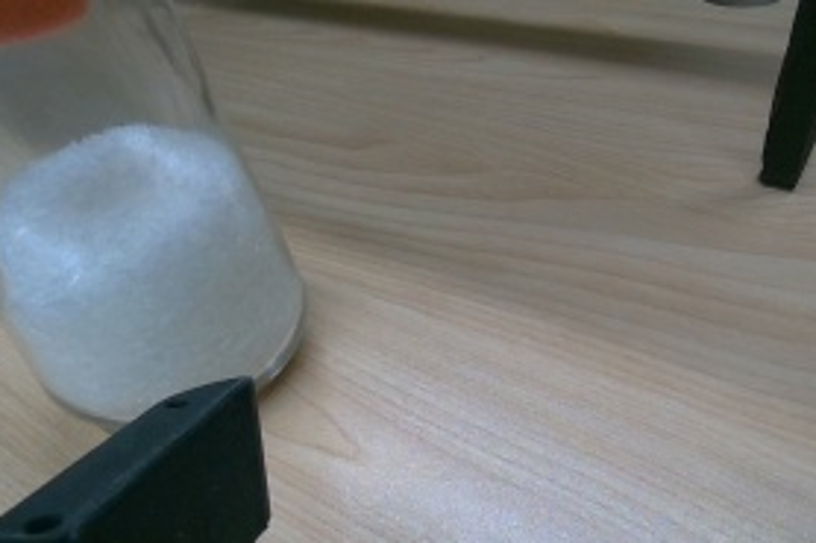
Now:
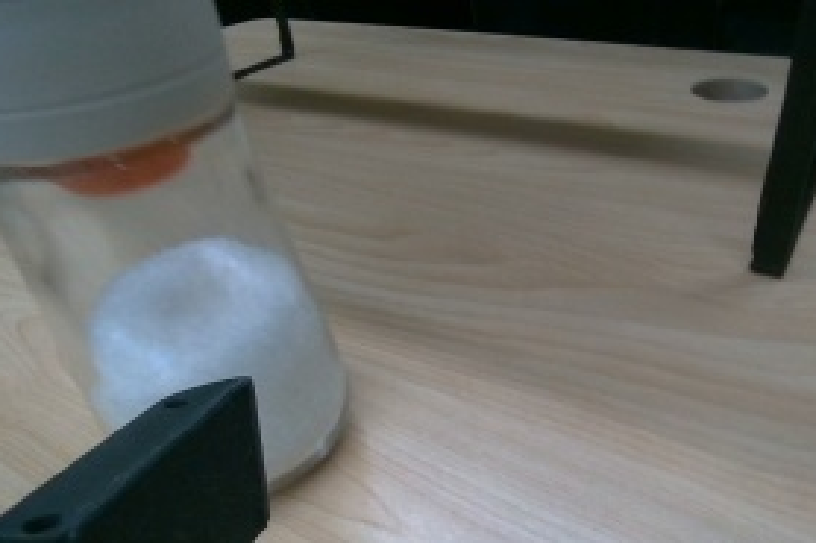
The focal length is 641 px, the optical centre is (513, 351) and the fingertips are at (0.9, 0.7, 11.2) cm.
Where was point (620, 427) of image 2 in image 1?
[610, 348]
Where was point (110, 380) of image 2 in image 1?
[13, 282]
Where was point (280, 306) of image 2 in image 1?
[214, 198]
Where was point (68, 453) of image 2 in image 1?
out of view
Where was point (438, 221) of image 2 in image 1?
[417, 128]
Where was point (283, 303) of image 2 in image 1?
[218, 195]
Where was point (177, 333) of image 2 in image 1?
[92, 228]
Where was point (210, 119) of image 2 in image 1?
out of view
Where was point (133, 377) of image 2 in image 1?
[40, 278]
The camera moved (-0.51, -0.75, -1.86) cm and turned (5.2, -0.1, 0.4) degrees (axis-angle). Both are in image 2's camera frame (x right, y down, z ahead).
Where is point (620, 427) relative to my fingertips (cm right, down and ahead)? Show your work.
Same point in image 1: (610, 348)
Lens distortion: small
Without the rotation = (610, 348) rotated by (-5.2, 0.1, -0.4) degrees = (612, 406)
Parallax in y = 406 - 427 = -21 px
Pixels from centre = 406 - 351 = 55 px
Depth = (focal length · move down - pixels from centre · move ahead) / parallax = (641 · (-0.75) - 55 · (-1.86)) / (-21) = (-480.75 - (-102.3)) / (-21) = -378.45 / (-21) = 18.0 cm
Right of the camera = (x - centre x) · depth / focal length = (620 - 513) · 18.0 / 641 = 3.0 cm
Down from the camera = (y - centre y) · depth / focal length = (427 - 351) · 18.0 / 641 = 2.1 cm
Offset = (right, down, depth) - fingertips = (3.0, 2.1, 18.0) - (0.9, 0.7, 11.2) = (2.1, 1.4, 6.8) cm
Would closing now pinch that exact spot? no
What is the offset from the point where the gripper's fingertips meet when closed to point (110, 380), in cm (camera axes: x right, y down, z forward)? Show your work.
Same point in image 1: (13, 282)
Lens distortion: small
Without the rotation = (13, 282) rotated by (-5.2, 0.1, -0.4) degrees = (17, 344)
Parallax in x = 17 - 110 = -93 px
Pixels from centre = 17 - 513 = -496 px
Depth = (focal length · move right - pixels from centre · move ahead) / parallax = (641 · (-0.51) - (-496) · (-1.86)) / (-93) = (-326.91 - 922.56) / (-93) = -1249.47 / (-93) = 13.4 cm
Right of the camera = (x - centre x) · depth / focal length = (110 - 513) · 13.4 / 641 = -8.4 cm
Down from the camera = (y - centre y) · depth / focal length = (380 - 351) · 13.4 / 641 = 0.6 cm
Offset = (right, down, depth) - fingertips = (-8.4, 0.6, 13.4) - (0.9, 0.7, 11.2) = (-9.3, -0.1, 2.2) cm
Would closing now pinch that exact spot? no
